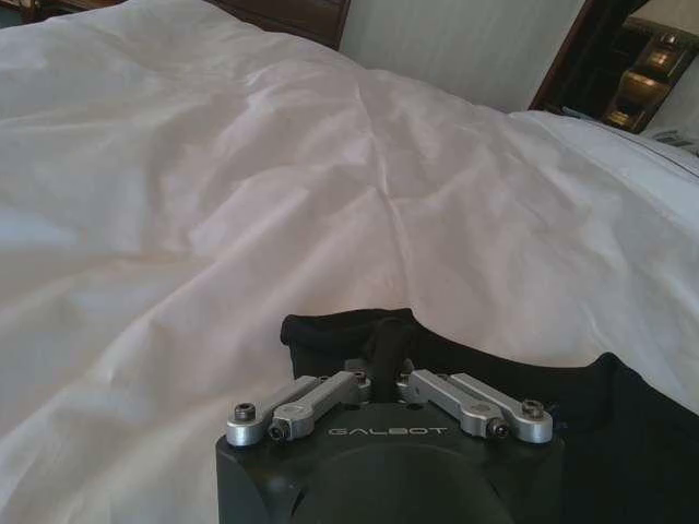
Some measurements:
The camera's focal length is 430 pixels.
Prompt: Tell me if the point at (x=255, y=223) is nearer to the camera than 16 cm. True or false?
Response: false

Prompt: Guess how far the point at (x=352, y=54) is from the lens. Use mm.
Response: 2995

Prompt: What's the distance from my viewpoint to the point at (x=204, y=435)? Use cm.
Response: 19.3

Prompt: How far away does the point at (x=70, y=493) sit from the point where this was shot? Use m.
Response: 0.157

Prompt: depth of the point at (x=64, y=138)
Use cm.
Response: 34.9

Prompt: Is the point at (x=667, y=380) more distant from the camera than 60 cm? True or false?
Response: false

